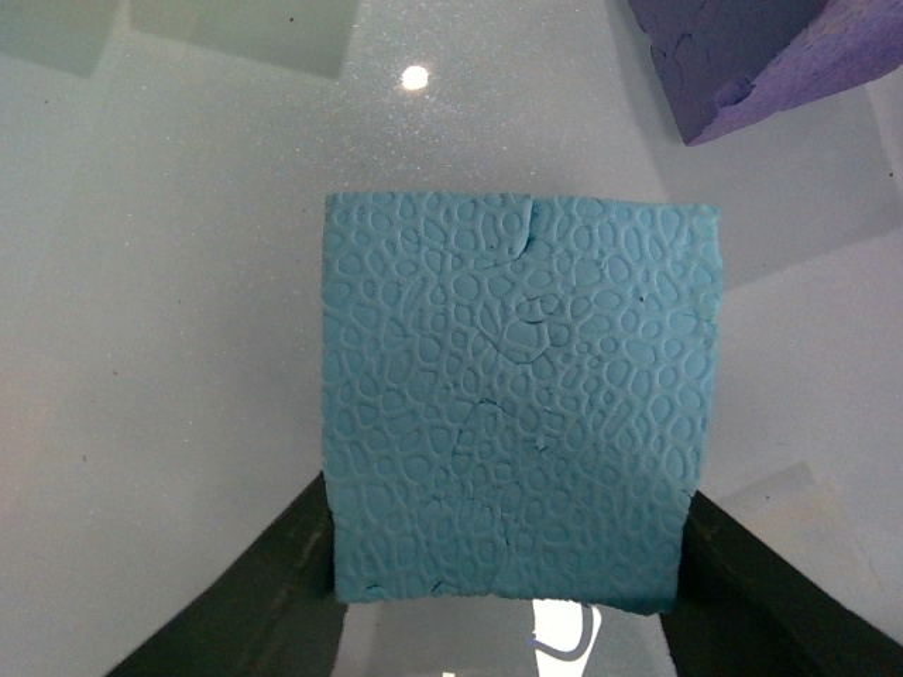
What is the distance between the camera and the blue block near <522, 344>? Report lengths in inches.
3.1 inches

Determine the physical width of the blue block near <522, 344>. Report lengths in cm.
5.4 centimetres

